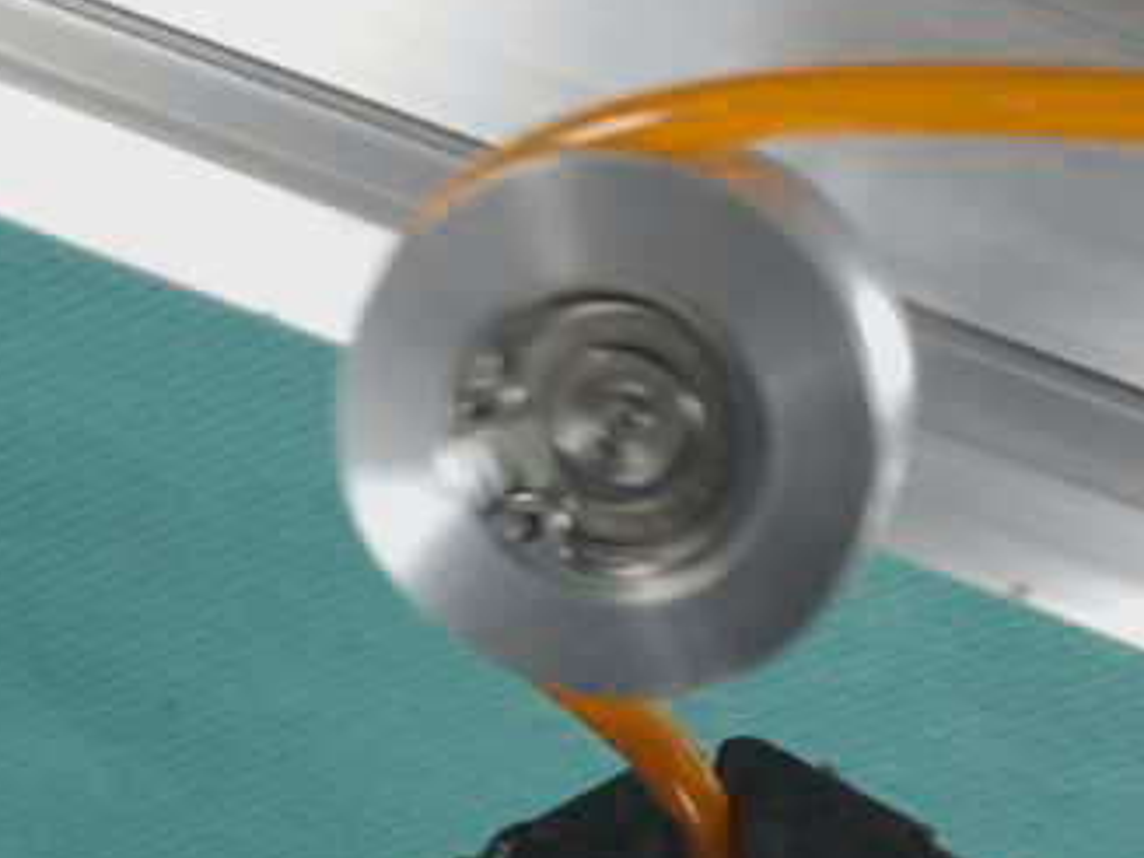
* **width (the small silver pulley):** 35 millimeters
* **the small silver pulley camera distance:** 138 millimeters
